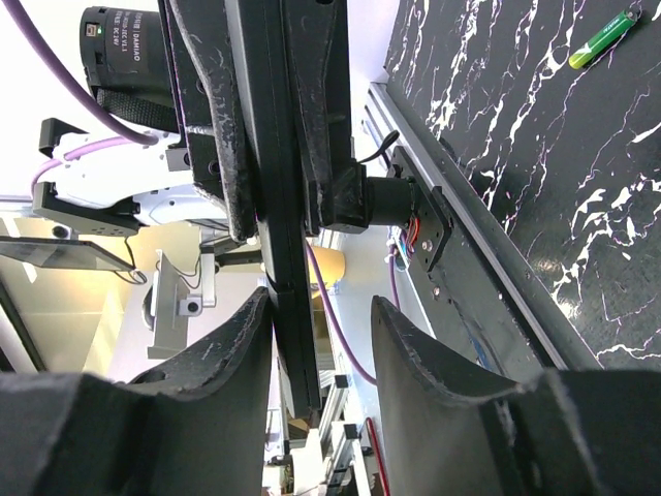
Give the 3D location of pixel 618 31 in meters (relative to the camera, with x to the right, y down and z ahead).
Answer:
(0.173, -0.135, 0.245)

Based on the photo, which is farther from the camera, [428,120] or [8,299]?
[8,299]

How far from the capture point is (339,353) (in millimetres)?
928

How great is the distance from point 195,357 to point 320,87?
0.245ft

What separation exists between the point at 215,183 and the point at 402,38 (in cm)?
54.5

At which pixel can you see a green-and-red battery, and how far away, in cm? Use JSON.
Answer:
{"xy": [605, 39], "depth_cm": 25.1}

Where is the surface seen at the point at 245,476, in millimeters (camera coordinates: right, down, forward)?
(-22, 54, 97)

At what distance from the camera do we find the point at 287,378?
0.131 metres

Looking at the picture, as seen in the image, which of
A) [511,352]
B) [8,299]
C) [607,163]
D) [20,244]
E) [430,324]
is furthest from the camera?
[8,299]

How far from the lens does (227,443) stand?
0.082m

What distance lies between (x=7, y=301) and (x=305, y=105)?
348.1 cm

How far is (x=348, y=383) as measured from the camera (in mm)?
836

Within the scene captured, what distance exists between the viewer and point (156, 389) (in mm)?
67

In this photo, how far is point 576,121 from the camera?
0.924 feet

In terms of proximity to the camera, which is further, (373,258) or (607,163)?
(373,258)

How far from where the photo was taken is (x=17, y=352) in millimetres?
2861

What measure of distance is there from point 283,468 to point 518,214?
3.298ft

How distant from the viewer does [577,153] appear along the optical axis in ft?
0.919

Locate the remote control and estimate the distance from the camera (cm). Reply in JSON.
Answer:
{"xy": [277, 155], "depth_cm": 9.5}
